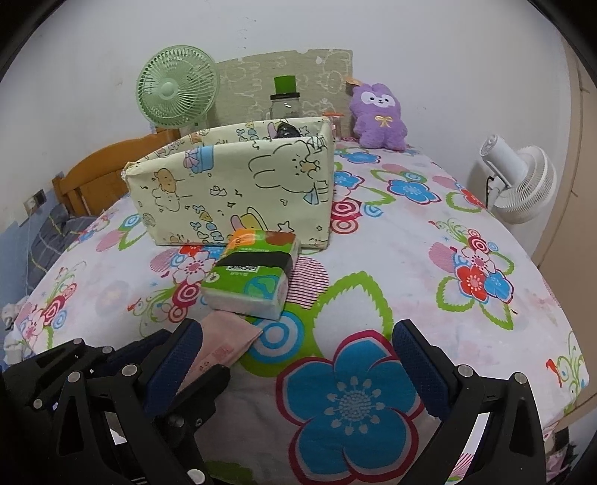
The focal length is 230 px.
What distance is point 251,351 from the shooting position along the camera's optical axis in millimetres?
130

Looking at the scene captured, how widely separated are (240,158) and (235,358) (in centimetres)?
13.3

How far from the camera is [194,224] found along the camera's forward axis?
0.647 feet

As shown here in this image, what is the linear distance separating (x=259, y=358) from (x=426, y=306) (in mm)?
118

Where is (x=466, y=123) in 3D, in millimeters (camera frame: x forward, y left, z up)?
(501, -554, 433)

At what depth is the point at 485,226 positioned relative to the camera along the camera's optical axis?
214mm

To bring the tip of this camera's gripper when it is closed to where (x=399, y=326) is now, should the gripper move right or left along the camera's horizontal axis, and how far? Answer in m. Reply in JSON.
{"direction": "right", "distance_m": 0.049}

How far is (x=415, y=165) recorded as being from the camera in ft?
1.27

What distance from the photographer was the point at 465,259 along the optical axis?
0.570 feet

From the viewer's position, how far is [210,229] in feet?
0.65

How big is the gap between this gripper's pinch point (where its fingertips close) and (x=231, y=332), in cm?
4.4

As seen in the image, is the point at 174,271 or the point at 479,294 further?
the point at 174,271

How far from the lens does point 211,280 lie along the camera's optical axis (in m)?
0.15

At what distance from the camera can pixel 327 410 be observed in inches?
3.88

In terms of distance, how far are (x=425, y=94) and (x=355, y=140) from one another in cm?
28.7

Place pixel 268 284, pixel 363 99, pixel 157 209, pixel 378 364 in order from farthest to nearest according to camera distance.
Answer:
1. pixel 363 99
2. pixel 157 209
3. pixel 268 284
4. pixel 378 364

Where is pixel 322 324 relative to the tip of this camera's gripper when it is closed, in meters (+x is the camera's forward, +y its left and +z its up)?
(0.013, -0.015, -0.007)

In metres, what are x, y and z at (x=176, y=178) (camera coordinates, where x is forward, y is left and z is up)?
(0.164, 0.100, 0.064)

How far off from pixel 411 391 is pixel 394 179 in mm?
310

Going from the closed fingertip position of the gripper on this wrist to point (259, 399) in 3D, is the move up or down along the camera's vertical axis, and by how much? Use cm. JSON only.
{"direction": "down", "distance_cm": 4.1}

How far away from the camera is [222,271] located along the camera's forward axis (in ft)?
0.50

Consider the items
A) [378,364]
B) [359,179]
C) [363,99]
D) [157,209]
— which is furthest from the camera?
[363,99]

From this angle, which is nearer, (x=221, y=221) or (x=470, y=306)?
(x=470, y=306)

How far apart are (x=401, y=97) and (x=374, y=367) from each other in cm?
70.4

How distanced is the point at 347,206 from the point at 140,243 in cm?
25.8

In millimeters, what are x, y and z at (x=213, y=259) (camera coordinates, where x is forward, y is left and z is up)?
(201, 77, -4)

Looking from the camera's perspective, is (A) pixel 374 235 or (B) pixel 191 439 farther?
(A) pixel 374 235
